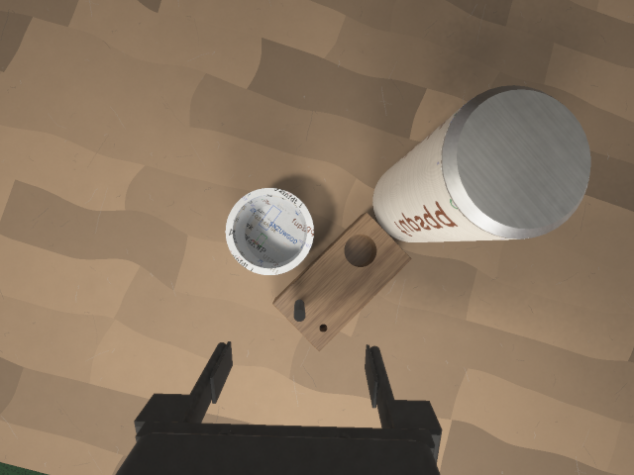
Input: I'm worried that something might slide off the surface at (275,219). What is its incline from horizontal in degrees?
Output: 0°.
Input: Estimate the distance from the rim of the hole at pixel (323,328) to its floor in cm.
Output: 1 centimetre.
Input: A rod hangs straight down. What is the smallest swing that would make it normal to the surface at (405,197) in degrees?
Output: 90°.
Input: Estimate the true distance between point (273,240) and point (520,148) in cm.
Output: 16 centimetres.
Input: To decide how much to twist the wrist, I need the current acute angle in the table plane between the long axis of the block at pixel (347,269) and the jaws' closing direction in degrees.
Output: 45°.
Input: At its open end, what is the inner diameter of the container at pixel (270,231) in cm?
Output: 5 centimetres.
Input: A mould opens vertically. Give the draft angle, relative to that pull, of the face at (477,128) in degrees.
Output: 90°.
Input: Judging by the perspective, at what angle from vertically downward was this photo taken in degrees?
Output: 4°.
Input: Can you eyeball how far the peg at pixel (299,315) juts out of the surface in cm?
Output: 3 centimetres.
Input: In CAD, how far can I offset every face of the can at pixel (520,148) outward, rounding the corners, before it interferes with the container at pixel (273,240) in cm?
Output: 5 centimetres.
